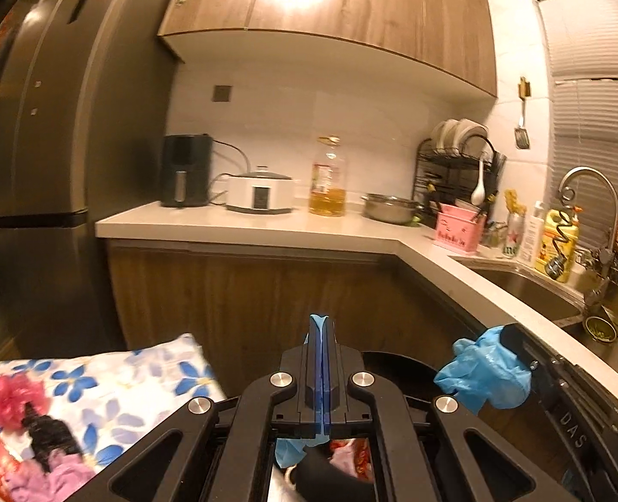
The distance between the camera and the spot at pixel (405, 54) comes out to eight hundred seven millimetres.
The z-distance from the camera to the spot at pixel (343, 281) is eight hundred thirty-two millimetres.
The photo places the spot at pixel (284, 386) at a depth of seventy-five millimetres.
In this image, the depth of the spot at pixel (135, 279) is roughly seven hundred thirty-eight millimetres.
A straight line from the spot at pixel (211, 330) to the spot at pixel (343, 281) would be four hundred sixty-six millimetres long.
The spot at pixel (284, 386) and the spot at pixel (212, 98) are one thousand three hundred sixty-six millimetres apart.
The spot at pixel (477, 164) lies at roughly nine hundred fifty-four millimetres from the camera.
